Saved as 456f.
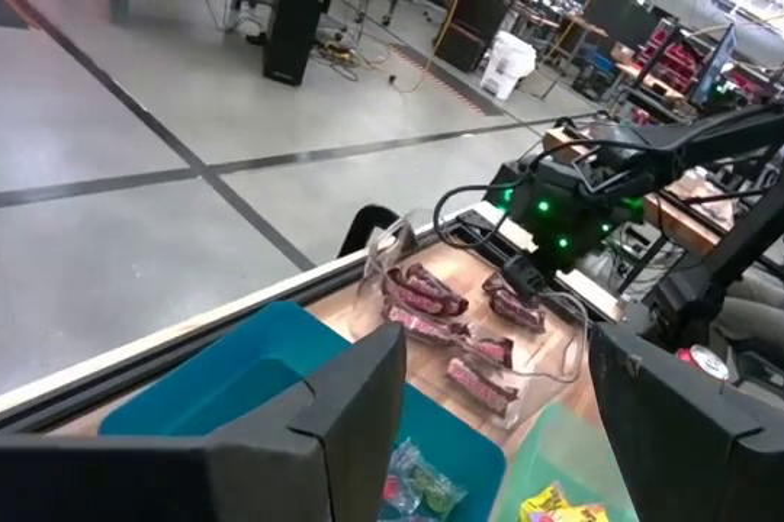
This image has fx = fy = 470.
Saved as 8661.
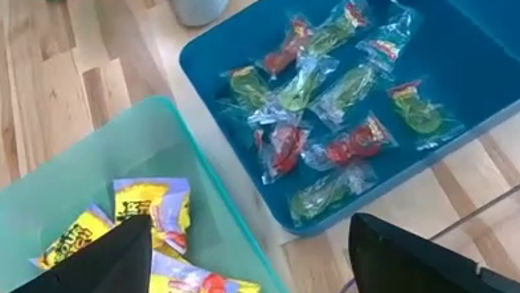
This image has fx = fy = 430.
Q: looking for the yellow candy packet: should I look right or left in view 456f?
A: right
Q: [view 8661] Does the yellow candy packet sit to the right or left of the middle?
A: left
